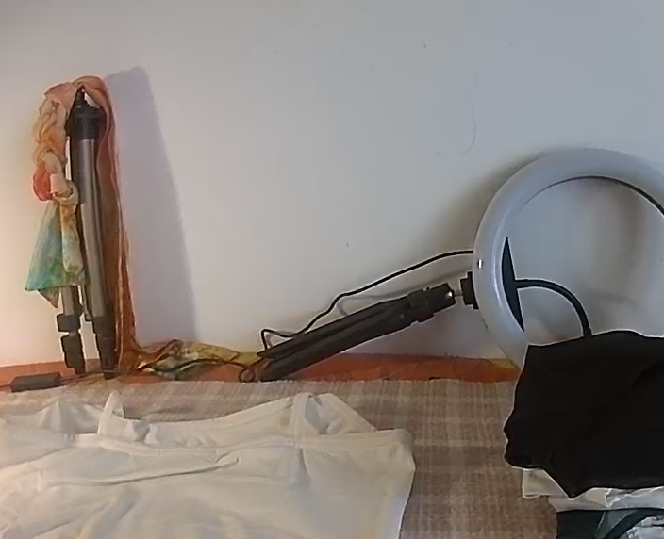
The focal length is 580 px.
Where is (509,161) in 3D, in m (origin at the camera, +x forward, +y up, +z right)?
(0.481, 0.097, 0.147)

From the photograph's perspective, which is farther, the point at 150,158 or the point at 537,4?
the point at 150,158

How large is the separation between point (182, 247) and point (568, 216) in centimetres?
34.9

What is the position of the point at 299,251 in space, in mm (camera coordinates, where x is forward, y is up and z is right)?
(532, 17, -29)

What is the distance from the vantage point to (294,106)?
0.497 meters

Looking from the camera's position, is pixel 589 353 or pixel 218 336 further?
pixel 218 336

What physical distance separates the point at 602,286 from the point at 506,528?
11.44 inches

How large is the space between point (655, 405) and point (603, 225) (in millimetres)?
238

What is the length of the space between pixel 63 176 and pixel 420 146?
0.306m

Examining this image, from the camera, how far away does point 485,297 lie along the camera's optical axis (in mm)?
474

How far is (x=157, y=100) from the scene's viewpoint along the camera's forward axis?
510mm

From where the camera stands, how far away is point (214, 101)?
0.505m

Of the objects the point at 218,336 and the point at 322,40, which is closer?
the point at 322,40

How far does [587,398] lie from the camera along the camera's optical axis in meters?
0.307

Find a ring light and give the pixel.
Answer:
(596, 252)

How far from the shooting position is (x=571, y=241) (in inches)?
19.40

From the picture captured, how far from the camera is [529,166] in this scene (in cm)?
46.9

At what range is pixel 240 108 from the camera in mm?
504
